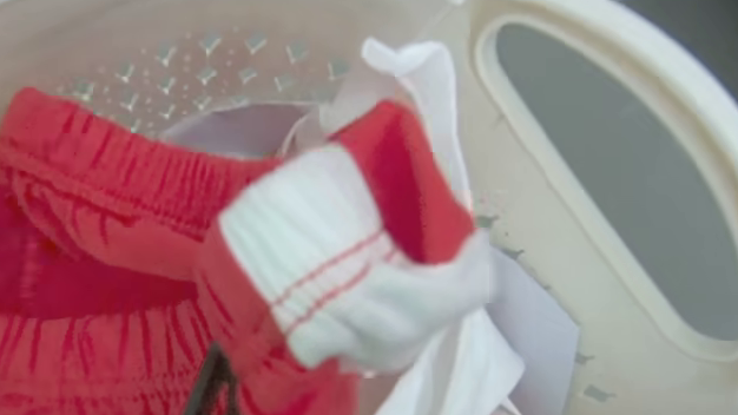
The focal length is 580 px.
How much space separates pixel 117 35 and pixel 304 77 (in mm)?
57

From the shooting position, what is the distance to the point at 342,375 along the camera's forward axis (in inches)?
3.02

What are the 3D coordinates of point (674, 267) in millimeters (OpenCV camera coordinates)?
(161, 34, 343)

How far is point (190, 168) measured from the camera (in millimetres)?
131

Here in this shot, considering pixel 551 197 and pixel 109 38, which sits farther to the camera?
pixel 551 197

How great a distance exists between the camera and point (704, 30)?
15.42 inches

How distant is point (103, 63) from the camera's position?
0.142 meters

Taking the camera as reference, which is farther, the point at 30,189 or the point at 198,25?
the point at 198,25

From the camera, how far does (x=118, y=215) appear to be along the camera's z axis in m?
0.126

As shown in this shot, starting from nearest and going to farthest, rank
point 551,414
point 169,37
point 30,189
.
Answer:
point 30,189, point 169,37, point 551,414

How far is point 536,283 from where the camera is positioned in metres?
0.172

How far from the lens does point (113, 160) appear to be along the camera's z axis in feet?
0.418

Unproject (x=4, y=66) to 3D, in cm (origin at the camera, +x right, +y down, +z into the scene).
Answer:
(-8.1, -3.3, 12.1)

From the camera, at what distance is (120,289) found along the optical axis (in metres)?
0.134

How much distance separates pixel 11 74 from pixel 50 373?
2.80 inches

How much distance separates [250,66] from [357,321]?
0.116 m

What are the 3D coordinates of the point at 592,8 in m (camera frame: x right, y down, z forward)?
(0.044, -0.039, 0.135)

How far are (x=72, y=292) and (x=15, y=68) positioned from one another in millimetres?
55

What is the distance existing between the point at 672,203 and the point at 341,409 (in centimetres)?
32.5

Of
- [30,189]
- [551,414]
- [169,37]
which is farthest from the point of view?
[551,414]

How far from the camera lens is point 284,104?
0.189 meters

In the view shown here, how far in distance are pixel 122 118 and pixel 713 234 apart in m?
0.326

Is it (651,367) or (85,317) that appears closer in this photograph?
(85,317)
